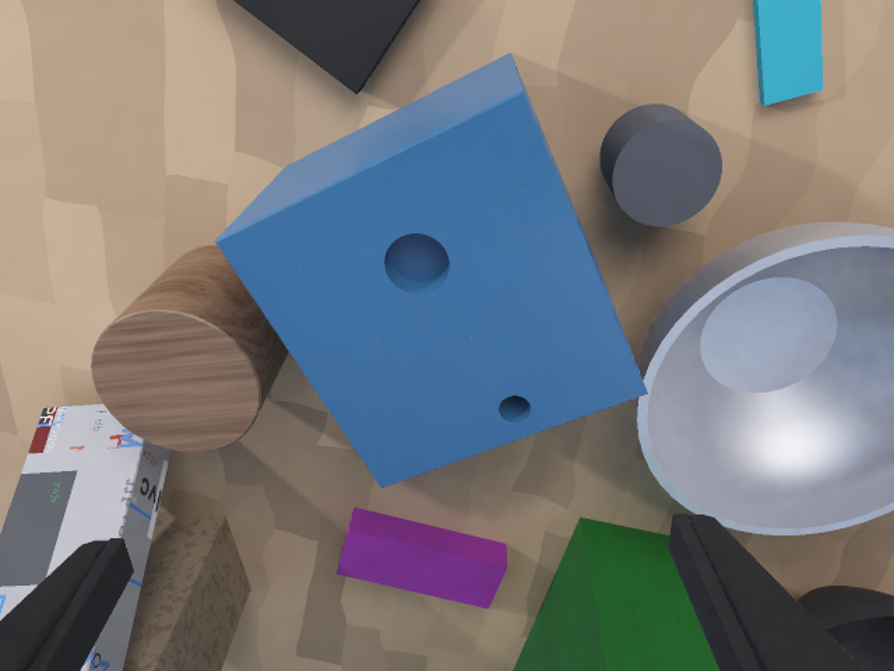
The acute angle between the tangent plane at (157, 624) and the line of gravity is 0 degrees.
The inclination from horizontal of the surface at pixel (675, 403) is 41 degrees.
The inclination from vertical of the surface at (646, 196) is 90 degrees.
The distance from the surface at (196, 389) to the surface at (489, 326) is 0.100m.
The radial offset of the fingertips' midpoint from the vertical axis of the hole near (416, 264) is 0.010m.
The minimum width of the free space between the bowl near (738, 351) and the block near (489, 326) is 0.008m.
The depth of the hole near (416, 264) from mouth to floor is 0.008m.
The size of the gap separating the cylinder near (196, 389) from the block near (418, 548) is 0.080m.
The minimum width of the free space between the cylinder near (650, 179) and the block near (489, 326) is 0.013m.
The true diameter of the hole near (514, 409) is 0.009m.
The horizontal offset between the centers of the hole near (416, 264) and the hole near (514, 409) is 0.051m.
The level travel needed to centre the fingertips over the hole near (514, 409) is 0.041m.
